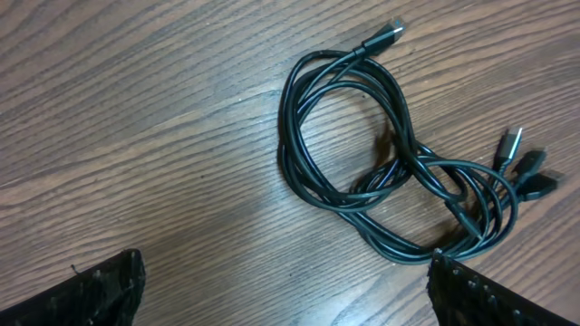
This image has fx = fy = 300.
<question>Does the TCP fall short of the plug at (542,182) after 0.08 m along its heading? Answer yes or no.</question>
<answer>Yes</answer>
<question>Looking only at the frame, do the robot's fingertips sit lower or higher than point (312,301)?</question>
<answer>The robot's fingertips are higher in the frame.</answer>
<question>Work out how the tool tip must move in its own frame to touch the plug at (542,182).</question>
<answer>Shift 19.9 cm right, 4.3 cm down and 13.0 cm forward.</answer>
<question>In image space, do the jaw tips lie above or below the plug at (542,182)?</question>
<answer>The jaw tips appear below the plug at (542,182) in the 2D image.</answer>
